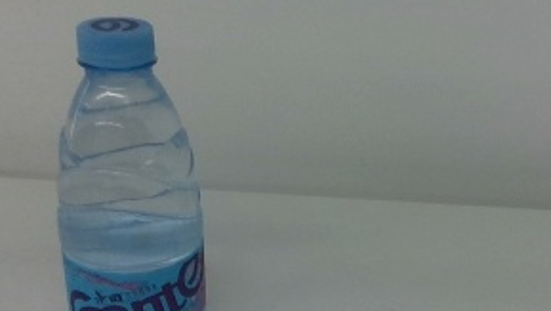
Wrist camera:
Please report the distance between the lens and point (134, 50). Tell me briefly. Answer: Around 38 centimeters.
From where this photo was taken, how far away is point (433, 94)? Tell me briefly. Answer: The camera is 62 centimeters from point (433, 94).
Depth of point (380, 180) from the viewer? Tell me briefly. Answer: Looks like 65 centimeters.
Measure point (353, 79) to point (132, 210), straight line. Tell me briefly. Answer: Approximately 27 centimeters.
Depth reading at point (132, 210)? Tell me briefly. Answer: Somewhere near 40 centimeters.
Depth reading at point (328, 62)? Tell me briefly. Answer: Somewhere near 62 centimeters.
